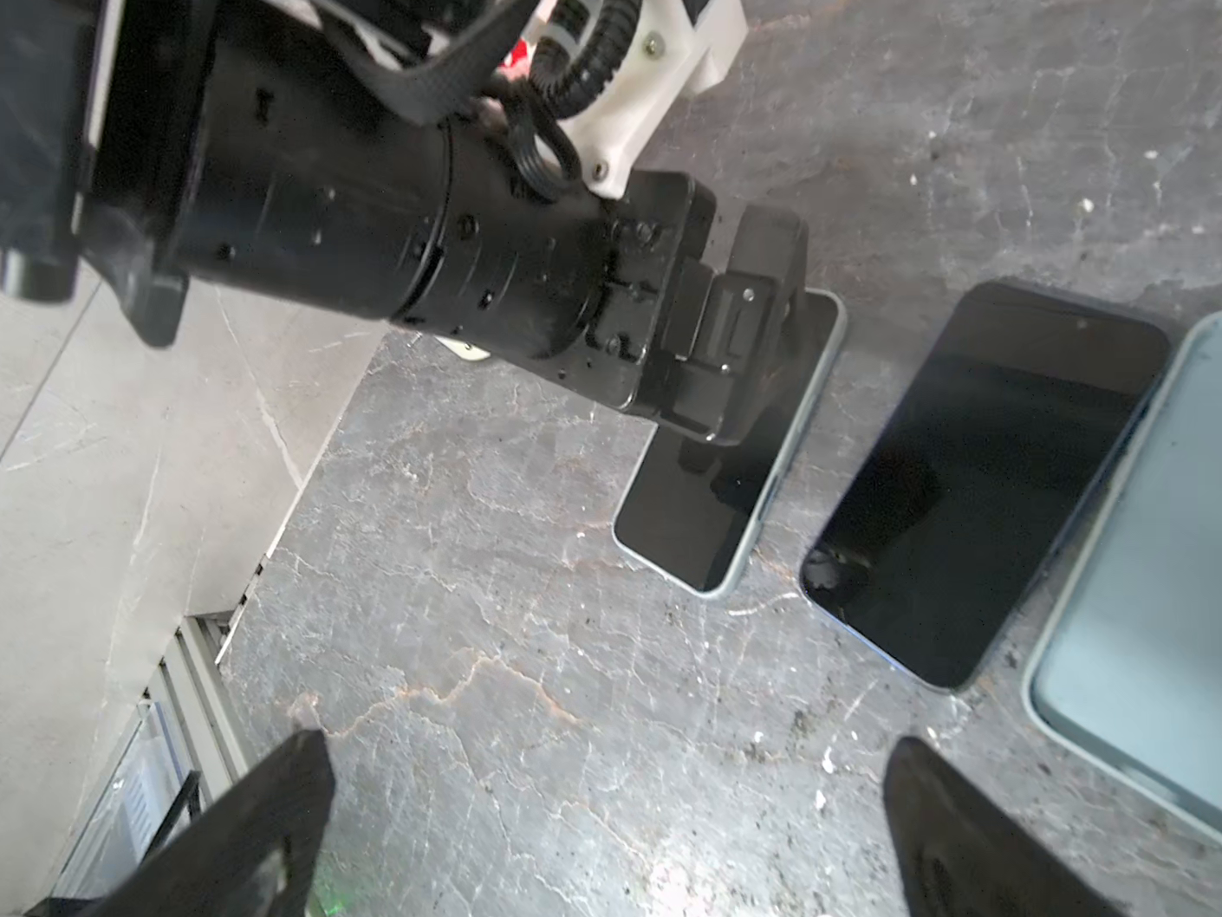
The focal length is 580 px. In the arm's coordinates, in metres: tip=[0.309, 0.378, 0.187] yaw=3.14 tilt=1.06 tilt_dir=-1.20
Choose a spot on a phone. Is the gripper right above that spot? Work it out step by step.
Phone: pixel (1021, 403)
Where the gripper would land: (847, 751)
Error right in the picture ≈ 0.089 m
Error up in the picture ≈ 0.112 m
Picture right, in the arm's axes = (cos(yaw), sin(yaw)) = (cos(3.14), sin(3.14)) = (-1.000, 0.002)
Picture up, in the arm's axes = (-sin(yaw), cos(yaw)) = (-0.002, -1.000)
Move = error right × picture right + error up × picture up = 0.089 × (-1.000, 0.002) + 0.112 × (-0.002, -1.000) = (-0.089, -0.112) m
New position = tip + move = (0.309, 0.378) + (-0.089, -0.112) = (0.220, 0.266) m
Distance to move = √((-0.089)² + (-0.112)²) = 0.143 m
Lined up (within 0.02 m)? 0.143 ≥ 0.02, so no
